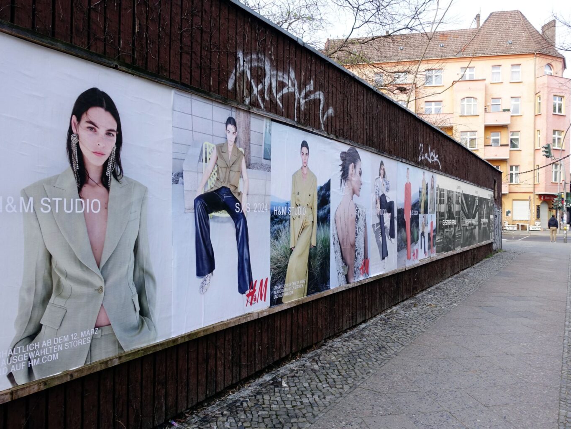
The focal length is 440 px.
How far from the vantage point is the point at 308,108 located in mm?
5462

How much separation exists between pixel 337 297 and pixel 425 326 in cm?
168

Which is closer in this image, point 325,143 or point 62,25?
point 62,25

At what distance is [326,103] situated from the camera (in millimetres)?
5912

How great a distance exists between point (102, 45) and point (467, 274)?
12408 millimetres

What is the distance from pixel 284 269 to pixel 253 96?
6.28 feet

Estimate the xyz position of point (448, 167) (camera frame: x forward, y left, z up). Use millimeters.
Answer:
(12413, -4698, 1355)

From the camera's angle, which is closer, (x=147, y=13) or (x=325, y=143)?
(x=147, y=13)

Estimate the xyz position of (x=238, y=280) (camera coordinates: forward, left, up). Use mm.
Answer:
(4222, 450, -632)

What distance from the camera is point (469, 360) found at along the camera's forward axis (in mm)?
5179

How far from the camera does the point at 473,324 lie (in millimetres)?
6941

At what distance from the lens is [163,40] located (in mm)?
3410

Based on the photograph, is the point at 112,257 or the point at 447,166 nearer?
the point at 112,257

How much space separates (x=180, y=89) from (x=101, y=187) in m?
1.12

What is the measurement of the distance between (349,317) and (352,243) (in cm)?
111

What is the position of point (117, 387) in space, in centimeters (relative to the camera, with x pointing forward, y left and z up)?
(307, 117, -120)

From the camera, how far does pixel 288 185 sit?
16.4 ft

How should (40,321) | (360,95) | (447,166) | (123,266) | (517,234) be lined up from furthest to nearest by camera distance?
(517,234) > (447,166) > (360,95) > (123,266) > (40,321)

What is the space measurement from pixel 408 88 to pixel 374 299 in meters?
12.2

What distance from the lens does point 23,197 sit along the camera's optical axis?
2436 millimetres

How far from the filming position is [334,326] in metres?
6.10

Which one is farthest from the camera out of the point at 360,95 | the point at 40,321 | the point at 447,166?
the point at 447,166

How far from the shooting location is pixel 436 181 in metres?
11.1
